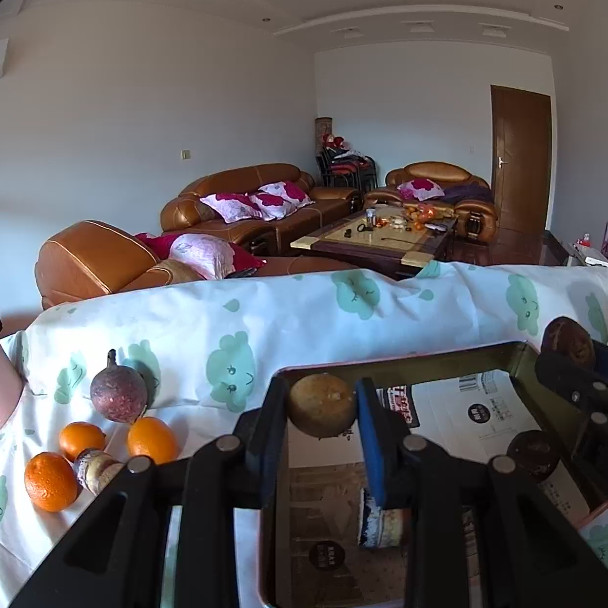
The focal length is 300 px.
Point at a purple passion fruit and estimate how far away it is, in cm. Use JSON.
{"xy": [118, 393], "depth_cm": 18.5}
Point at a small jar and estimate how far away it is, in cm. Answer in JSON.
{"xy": [94, 468], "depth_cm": 13.0}
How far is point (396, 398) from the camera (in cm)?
21.3
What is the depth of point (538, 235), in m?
3.41
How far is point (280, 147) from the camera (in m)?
3.40
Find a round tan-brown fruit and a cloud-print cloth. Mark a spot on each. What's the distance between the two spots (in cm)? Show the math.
Round tan-brown fruit: at (322, 406), depth ≈ 10.3 cm
Cloud-print cloth: at (281, 320), depth ≈ 24.7 cm
Offset in the image plane ≈ 4.3 cm
Depth offset = 24.7 - 10.3 = 14.4 cm
Straight-line distance = √(offset in the image plane² + depth offset²) = √(4.3² + 14.4²) = 15.0 cm
